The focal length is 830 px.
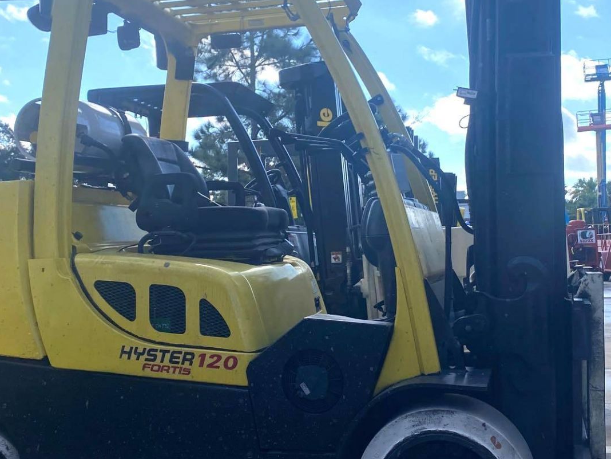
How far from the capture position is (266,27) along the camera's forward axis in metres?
4.80

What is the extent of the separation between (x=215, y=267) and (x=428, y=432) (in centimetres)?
115

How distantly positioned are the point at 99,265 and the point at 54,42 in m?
1.10

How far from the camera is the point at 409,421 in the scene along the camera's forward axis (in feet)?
11.4

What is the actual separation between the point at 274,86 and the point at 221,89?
912cm

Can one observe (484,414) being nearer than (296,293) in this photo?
Yes

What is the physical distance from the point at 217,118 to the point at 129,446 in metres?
2.56

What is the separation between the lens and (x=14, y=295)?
392 centimetres

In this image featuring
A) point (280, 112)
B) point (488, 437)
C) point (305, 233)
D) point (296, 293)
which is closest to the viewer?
point (488, 437)

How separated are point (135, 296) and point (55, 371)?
0.54 meters

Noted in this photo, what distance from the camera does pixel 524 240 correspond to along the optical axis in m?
3.83

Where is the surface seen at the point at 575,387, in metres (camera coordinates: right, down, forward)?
(1.22, 0.71, 3.77)

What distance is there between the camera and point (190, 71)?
5.14 meters

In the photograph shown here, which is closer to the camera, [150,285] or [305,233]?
[150,285]

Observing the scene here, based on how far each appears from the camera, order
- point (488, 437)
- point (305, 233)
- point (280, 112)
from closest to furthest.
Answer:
point (488, 437)
point (305, 233)
point (280, 112)

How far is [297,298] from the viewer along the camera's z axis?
416 cm

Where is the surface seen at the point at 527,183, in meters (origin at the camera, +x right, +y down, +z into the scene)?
(1.03, -0.22, 3.84)

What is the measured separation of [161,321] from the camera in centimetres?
375

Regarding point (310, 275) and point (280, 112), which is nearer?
point (310, 275)

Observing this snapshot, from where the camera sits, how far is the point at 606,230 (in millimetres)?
29519

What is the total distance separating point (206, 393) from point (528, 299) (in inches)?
58.9

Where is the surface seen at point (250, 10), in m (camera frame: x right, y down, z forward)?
(-0.32, -1.26, 4.74)

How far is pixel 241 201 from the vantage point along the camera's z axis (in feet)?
15.6
